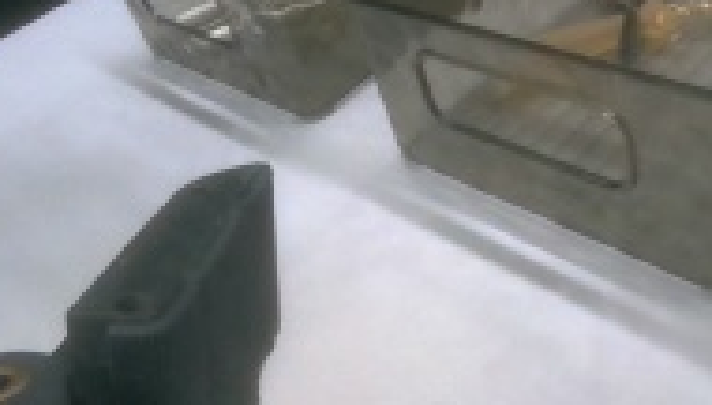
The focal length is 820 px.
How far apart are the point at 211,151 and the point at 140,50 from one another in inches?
5.06

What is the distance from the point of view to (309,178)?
33.7cm

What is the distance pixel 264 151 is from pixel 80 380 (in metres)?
0.293

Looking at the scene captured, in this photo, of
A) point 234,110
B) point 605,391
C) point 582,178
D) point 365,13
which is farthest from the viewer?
point 234,110

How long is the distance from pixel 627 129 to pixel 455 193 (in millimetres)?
97

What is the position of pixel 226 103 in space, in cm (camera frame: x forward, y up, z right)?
(39.9, 4.8, -6.1)

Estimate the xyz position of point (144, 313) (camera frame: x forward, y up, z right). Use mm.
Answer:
(70, -9, -17)

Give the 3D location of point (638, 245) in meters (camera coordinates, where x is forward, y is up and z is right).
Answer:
(0.246, -0.013, 0.088)

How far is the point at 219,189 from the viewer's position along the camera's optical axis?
0.092 m

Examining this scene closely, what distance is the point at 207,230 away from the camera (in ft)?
0.276

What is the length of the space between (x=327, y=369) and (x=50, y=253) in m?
0.150

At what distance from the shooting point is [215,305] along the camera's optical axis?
7.9cm

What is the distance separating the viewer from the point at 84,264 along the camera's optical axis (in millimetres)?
338

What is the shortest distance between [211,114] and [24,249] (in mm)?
101

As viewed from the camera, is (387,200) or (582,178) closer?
(582,178)

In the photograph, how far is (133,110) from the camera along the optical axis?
1.379 feet

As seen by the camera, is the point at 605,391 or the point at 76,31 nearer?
the point at 605,391

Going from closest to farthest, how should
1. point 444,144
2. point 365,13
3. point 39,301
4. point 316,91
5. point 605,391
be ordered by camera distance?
point 605,391
point 365,13
point 444,144
point 39,301
point 316,91

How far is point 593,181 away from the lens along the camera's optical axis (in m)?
0.242

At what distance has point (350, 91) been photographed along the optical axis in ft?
1.225

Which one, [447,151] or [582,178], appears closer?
[582,178]

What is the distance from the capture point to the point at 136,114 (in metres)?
0.414

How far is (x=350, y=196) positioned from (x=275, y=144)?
0.190ft
